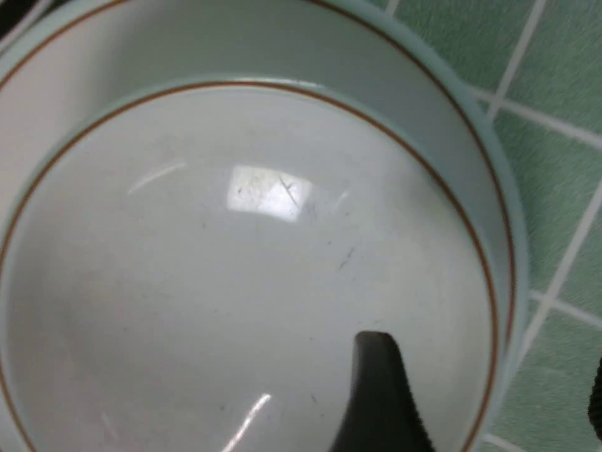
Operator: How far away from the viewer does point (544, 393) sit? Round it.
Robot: about 18 cm
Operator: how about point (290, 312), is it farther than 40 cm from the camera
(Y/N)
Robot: N
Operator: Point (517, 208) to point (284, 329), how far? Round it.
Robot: about 7 cm
